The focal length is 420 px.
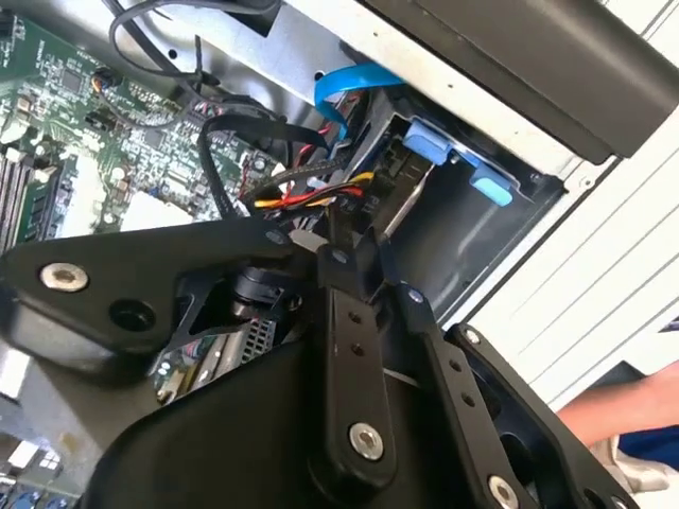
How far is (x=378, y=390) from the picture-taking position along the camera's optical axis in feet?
0.25

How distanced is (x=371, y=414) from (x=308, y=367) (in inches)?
0.74

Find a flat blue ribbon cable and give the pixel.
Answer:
(354, 79)

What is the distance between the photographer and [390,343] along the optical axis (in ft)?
0.36

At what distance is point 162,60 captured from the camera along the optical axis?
270 mm

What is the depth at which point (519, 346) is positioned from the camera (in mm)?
404

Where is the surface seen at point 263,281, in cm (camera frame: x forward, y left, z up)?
(10.4, 1.8, -0.7)

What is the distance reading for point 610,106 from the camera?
133mm

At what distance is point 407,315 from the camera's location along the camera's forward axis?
0.362ft

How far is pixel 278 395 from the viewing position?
0.08 metres

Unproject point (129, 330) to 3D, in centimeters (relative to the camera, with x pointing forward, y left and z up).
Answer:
(6.9, 3.4, -1.3)

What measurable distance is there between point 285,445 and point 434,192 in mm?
215

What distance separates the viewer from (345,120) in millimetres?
186

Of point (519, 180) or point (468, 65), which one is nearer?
point (468, 65)

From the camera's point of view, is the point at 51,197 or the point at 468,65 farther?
the point at 51,197

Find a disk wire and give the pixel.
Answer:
(308, 197)

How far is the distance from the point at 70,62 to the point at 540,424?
0.33 metres

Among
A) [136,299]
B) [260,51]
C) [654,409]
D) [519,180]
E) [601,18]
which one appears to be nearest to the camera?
[136,299]

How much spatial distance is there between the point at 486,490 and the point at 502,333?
0.36 meters
